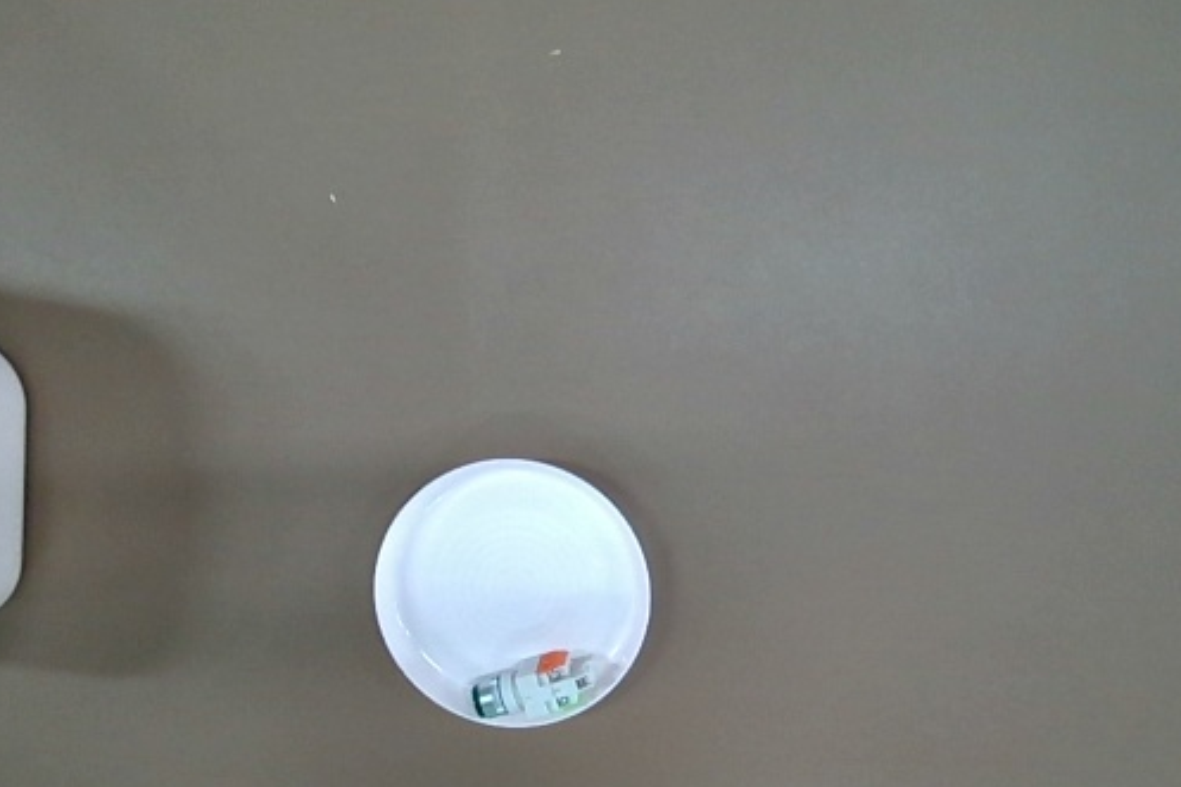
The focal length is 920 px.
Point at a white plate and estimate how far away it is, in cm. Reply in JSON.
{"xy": [514, 562], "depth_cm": 62.1}
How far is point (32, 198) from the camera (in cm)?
59.1
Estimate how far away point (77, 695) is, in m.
0.655
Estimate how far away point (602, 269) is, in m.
0.588
